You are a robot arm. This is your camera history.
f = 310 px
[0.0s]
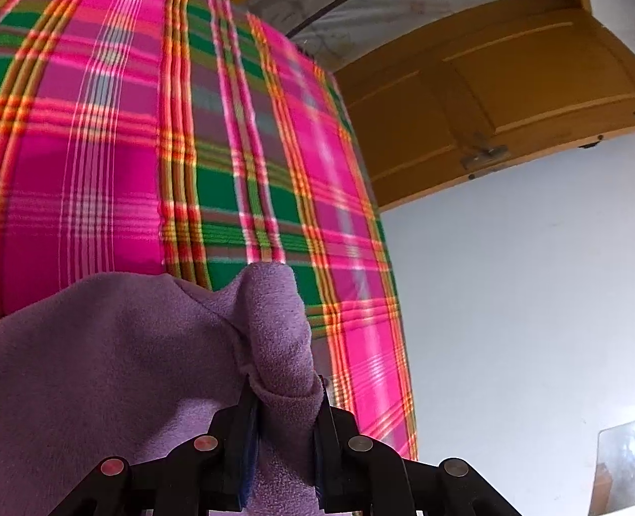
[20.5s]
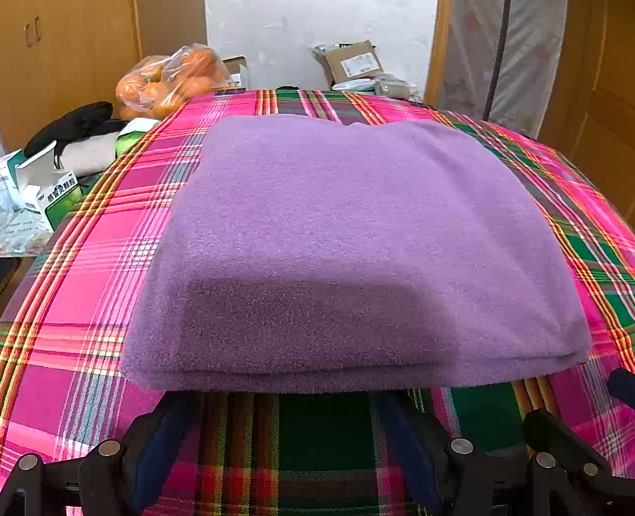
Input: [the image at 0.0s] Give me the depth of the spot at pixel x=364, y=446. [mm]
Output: 73mm
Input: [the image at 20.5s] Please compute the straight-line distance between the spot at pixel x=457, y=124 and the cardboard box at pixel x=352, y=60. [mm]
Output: 775mm
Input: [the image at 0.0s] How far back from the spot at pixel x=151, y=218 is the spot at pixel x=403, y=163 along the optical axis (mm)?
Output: 991mm
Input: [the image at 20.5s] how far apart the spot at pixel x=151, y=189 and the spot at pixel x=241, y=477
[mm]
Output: 242mm
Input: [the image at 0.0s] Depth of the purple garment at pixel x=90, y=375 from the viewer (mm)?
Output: 101mm
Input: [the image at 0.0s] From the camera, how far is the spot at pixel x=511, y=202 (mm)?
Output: 1066mm
